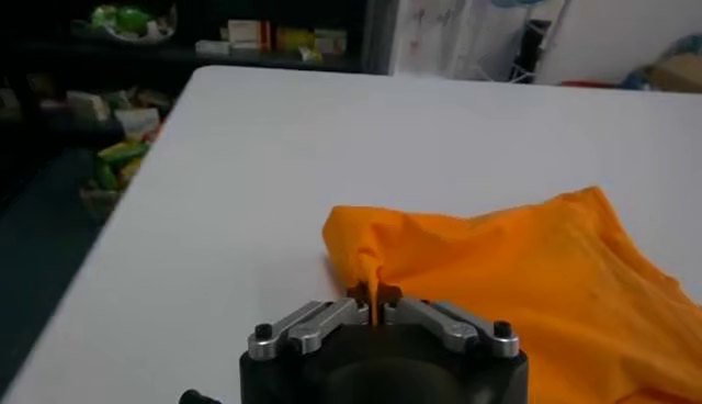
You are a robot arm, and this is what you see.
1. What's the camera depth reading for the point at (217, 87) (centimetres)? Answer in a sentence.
I'd say 49 centimetres.
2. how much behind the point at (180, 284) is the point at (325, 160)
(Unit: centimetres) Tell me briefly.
by 13 centimetres
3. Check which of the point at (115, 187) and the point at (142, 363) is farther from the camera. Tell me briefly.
Farther: the point at (115, 187)
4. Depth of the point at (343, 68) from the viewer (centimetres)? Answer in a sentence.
I'd say 158 centimetres.
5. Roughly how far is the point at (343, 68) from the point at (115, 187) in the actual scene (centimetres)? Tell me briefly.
Roughly 102 centimetres in a straight line.
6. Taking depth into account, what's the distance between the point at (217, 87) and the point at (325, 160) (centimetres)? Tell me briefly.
22 centimetres or so.
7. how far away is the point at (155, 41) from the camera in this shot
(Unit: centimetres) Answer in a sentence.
The point at (155, 41) sits about 146 centimetres away.
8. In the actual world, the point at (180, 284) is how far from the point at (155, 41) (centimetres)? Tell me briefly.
Best guess: 157 centimetres.
